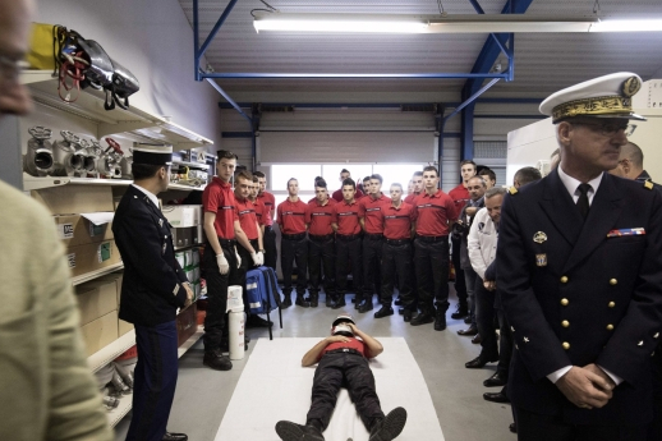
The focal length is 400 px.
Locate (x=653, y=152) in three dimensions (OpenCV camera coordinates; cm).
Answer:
(209, -44, 254)

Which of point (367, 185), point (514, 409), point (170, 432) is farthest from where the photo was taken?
point (367, 185)

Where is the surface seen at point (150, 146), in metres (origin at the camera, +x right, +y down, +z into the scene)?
(-1.08, -0.44, 2.44)

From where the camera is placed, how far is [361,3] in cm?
630

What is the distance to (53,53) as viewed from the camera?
210 centimetres

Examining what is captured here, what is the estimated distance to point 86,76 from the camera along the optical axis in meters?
2.32

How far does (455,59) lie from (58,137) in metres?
6.90

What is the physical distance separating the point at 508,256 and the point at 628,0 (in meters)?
7.10

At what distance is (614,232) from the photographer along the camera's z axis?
1.36 meters

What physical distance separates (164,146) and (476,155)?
776 cm

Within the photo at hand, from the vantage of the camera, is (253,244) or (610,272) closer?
(610,272)

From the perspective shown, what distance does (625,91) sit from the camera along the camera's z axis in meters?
1.39

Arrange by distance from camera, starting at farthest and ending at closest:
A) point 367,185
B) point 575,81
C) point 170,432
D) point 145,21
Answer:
point 575,81
point 367,185
point 145,21
point 170,432

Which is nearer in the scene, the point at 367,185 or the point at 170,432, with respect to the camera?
the point at 170,432

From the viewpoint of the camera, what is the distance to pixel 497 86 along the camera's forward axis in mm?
8663

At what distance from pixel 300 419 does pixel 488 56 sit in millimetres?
6676

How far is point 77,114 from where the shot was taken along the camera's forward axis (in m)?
3.20

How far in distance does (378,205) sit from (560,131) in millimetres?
4508

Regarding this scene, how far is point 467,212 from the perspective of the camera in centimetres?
446

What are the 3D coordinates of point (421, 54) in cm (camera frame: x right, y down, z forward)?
(171, -314, 761)

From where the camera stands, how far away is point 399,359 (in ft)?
12.5

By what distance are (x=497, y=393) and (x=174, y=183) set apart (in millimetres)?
3408

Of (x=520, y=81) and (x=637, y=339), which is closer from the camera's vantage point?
(x=637, y=339)
